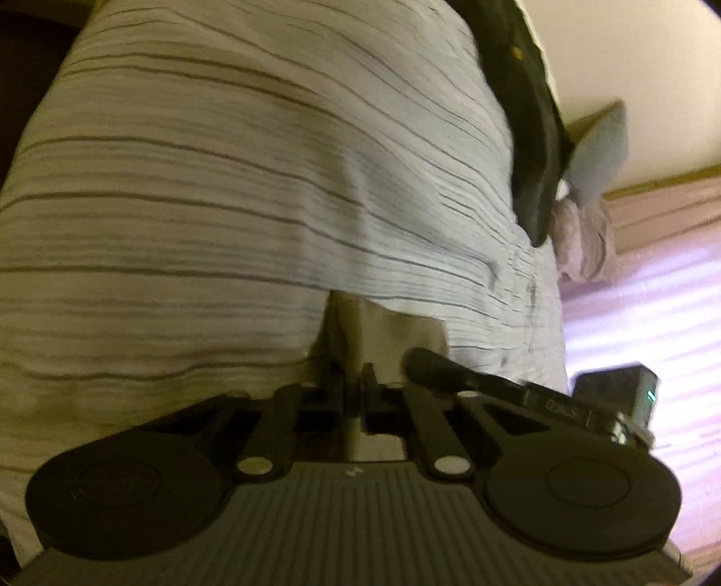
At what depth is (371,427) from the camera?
96 mm

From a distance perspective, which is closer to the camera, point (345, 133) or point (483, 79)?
point (345, 133)

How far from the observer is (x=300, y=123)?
11.1cm

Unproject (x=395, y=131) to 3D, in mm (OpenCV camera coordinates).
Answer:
(17, -76, 150)

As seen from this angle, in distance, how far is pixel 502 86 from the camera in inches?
10.04

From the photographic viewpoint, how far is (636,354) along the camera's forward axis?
1287 mm

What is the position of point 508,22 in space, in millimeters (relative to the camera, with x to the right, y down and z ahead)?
(153, -274, 237)

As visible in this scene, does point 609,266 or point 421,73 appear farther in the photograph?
point 609,266

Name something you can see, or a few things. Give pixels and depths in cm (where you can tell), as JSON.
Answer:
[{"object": "striped white bed cover", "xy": [235, 189], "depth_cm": 9.6}, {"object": "grey pillow", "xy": [599, 149], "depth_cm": 92.7}, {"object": "black garment", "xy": [527, 117], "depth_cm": 26.2}, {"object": "folded tan garment", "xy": [387, 328]}]

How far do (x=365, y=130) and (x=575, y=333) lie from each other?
1.83 m

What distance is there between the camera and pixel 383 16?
0.489 ft

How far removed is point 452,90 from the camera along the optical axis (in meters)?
0.19

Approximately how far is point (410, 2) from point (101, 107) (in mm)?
219

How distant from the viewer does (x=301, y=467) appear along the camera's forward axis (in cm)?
5.9

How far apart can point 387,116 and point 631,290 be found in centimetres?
187.8

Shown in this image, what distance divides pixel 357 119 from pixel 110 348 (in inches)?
4.97

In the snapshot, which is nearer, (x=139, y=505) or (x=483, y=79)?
(x=139, y=505)

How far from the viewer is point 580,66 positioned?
679 millimetres
